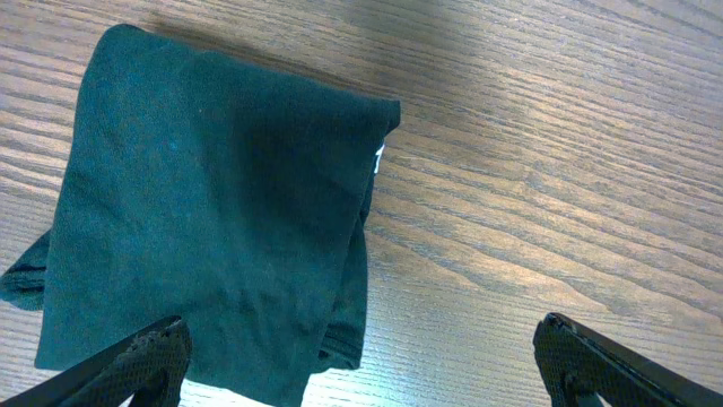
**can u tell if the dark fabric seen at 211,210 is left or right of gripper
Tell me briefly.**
Confirmed: left.

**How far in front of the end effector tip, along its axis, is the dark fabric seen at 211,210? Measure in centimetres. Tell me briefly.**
8.8 centimeters more.

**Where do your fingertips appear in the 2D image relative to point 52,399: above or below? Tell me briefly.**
The fingertips appear above point 52,399 in the 2D image.

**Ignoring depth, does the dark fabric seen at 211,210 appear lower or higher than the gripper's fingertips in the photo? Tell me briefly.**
The dark fabric seen at 211,210 is higher in the photo.

